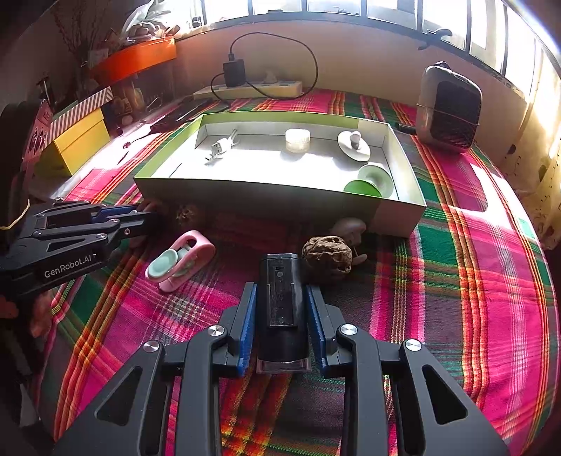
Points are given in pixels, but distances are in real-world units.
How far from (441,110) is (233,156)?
0.971 ft

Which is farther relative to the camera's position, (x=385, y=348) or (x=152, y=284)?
(x=152, y=284)

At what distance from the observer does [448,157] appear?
0.779ft

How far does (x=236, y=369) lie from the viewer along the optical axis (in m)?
0.064

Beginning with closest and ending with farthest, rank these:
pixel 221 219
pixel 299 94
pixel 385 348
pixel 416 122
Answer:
pixel 385 348 < pixel 221 219 < pixel 416 122 < pixel 299 94

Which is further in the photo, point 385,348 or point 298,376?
point 298,376

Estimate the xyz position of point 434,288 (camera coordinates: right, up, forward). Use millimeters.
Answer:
(111, -38, 121)

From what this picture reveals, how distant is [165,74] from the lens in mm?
427

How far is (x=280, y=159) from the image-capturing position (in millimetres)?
219

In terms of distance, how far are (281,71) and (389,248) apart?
523mm

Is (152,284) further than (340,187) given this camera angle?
No

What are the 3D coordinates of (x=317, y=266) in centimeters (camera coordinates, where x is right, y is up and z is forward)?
(2.1, -1.7, 11.7)

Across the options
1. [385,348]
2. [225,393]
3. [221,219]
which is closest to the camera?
[385,348]

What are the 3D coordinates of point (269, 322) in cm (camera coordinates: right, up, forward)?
(-0.5, -4.2, 9.8)

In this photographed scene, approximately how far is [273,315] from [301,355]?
2.4 centimetres

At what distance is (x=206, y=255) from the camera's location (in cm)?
13.9

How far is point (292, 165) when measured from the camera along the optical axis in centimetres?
21.0

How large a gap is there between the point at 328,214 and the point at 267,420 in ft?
0.436

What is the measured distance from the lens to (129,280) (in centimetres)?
13.7

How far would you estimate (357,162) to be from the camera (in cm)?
21.0

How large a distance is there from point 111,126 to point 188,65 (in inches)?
11.21

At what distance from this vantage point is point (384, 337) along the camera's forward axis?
106mm

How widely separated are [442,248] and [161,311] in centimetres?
21.8
